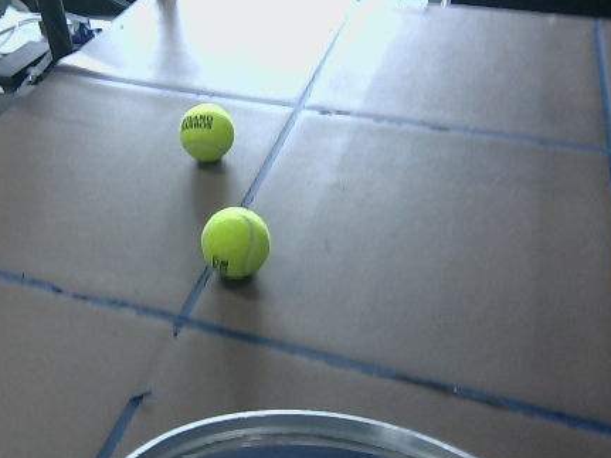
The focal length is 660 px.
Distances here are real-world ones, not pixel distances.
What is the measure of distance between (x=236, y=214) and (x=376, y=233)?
6.44 inches

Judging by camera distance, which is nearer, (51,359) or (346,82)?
(51,359)

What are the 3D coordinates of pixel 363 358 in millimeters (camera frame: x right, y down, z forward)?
(50, 113, 586)

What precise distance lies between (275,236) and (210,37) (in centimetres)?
51.7

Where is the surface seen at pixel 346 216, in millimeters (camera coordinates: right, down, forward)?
(45, -14, 737)

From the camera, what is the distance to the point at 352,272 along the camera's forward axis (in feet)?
2.190

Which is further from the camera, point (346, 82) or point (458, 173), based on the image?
point (346, 82)

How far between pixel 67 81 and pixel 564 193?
28.08 inches

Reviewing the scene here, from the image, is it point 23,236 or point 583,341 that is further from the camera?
point 23,236

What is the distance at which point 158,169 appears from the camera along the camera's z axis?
0.806 m

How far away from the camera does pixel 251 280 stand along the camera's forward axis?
65.8cm

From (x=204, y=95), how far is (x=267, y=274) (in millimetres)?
383

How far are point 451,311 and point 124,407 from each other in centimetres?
30.7

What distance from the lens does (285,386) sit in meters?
0.561

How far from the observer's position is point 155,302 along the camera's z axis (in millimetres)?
635

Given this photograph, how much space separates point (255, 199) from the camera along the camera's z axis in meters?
0.759

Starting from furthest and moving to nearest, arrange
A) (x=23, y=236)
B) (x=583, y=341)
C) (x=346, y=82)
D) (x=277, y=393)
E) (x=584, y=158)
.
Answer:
(x=346, y=82) > (x=584, y=158) > (x=23, y=236) > (x=583, y=341) > (x=277, y=393)

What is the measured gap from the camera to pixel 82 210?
0.742 m

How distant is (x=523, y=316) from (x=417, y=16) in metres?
0.687

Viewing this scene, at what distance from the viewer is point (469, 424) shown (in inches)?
21.15

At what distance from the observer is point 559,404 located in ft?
1.814

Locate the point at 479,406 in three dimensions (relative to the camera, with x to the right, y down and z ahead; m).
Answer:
(0.140, 0.143, 0.550)

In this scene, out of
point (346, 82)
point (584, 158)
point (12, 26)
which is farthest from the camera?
point (12, 26)
